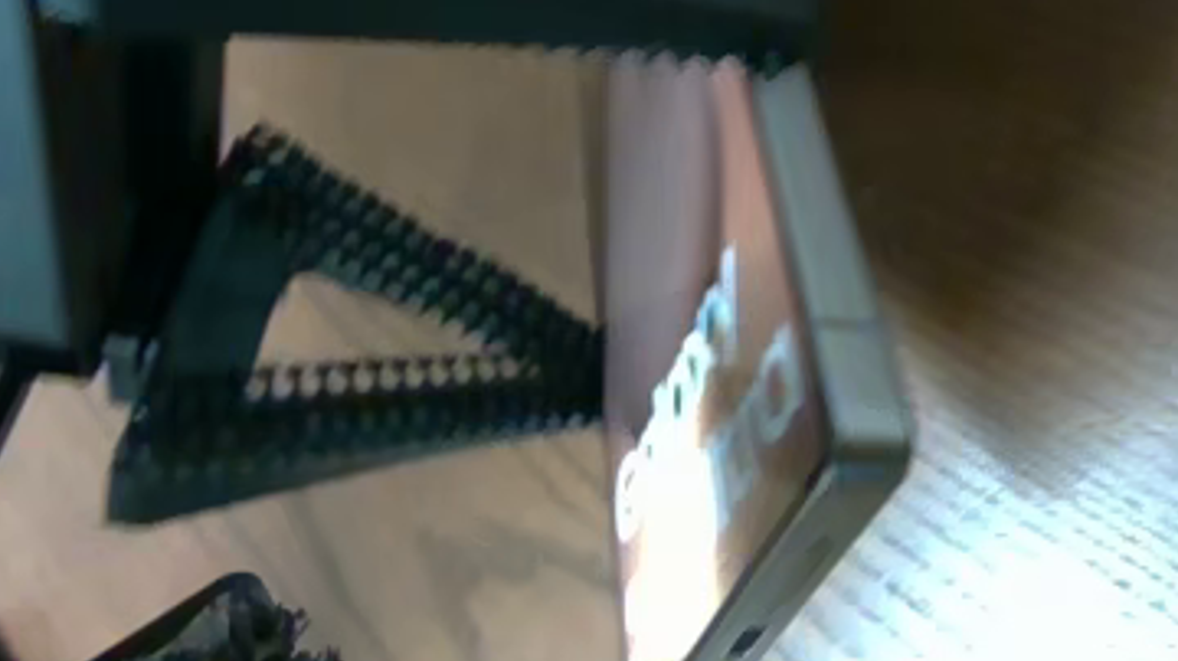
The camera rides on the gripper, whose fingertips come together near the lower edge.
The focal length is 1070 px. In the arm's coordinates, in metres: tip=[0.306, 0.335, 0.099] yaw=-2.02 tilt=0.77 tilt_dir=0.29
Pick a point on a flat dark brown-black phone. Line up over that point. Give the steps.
Flat dark brown-black phone: pixel (737, 384)
Spot straight below the gripper: (826, 606)
Gap right in the image ~ -0.011 m
Gap up in the image ~ 0.023 m
Image right, in the arm's axes = (cos(yaw), sin(yaw)) = (cos(-2.02), sin(-2.02)) = (-0.434, -0.901)
Image up, in the arm's axes = (-sin(yaw), cos(yaw)) = (0.901, -0.434)
Move = gap right * image right + gap up * image up = -0.011 * (-0.434, -0.901) + 0.023 * (0.901, -0.434) = (0.025, 0.000) m
New position = tip + move = (0.306, 0.335) + (0.025, 0.000) = (0.331, 0.335) m
Distance to move = sqrt(0.025**2 + 0.000**2) = 0.025 m
Lined up to begin with (within 0.02 m)? 0.025 >= 0.02, so no
